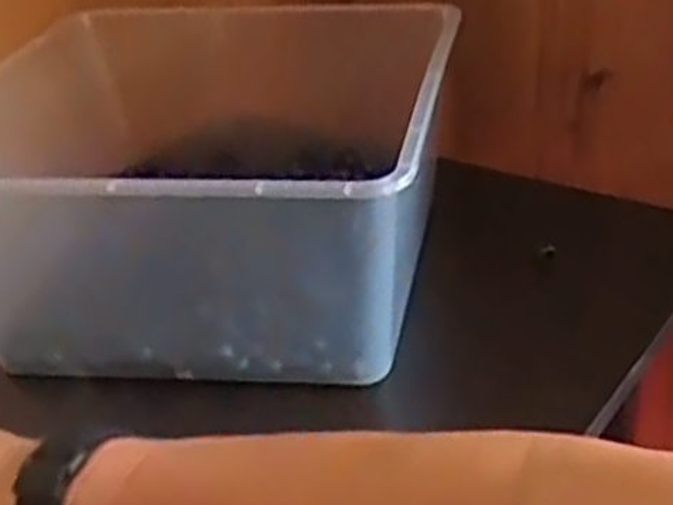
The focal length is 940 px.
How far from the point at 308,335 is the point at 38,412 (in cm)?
17.9

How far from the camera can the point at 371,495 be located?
1.129ft

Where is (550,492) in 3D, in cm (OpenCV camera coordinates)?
(7.1, 8.0, 30.3)

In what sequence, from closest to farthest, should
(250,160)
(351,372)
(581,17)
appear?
(351,372)
(581,17)
(250,160)

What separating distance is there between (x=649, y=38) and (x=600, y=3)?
46 millimetres

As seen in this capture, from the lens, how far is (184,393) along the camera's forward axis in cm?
60.8

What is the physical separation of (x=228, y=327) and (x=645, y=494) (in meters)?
0.35

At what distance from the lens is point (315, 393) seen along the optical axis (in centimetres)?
57.5

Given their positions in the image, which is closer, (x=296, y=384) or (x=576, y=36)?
(x=296, y=384)

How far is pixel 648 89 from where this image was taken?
724 millimetres

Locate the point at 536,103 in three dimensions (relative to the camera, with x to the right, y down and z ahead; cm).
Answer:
(16.5, -12.2, 77.7)

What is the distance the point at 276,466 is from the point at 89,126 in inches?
18.46

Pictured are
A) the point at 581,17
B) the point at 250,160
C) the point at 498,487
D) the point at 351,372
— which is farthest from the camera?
the point at 250,160

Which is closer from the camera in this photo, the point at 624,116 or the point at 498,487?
the point at 498,487

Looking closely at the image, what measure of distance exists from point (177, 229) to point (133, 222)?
2.9 cm

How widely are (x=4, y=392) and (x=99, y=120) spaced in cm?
24.9

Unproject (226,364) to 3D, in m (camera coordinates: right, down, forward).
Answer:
(-0.065, 0.068, 0.576)

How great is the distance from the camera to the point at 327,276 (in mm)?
576

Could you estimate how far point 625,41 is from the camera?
0.71 metres

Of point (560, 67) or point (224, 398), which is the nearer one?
point (224, 398)

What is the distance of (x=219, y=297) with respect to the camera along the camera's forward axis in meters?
0.60

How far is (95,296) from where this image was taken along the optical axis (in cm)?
61.5

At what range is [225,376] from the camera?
0.58m
